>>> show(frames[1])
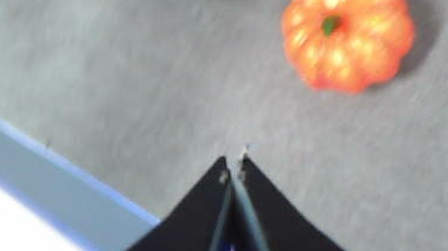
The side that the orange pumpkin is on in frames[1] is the right.
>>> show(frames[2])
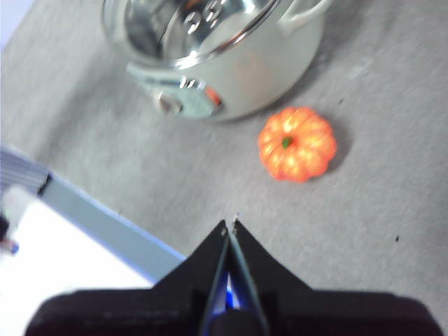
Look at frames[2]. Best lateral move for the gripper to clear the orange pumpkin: left.
